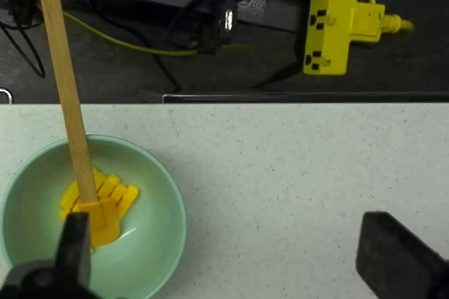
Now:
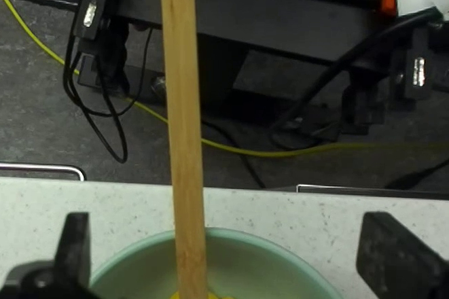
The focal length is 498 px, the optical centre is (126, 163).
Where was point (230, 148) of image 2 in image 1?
[142, 48]
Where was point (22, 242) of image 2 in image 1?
out of view
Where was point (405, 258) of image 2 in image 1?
on the gripper
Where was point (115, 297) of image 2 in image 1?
[37, 180]
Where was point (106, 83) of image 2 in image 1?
[21, 22]
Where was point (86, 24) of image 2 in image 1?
out of view
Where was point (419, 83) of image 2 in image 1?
[228, 28]
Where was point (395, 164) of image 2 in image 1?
[282, 55]
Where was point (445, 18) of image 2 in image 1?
out of view
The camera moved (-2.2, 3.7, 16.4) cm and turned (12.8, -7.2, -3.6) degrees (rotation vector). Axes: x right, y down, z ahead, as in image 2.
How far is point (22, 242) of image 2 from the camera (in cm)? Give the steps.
Same point in image 1: out of view, so can't triangulate
Depth by eye ≈ 35.5 cm
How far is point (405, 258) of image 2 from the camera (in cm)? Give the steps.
Same point in image 1: it moves with the camera, so can't triangulate
Depth by eye ≈ 13.0 cm
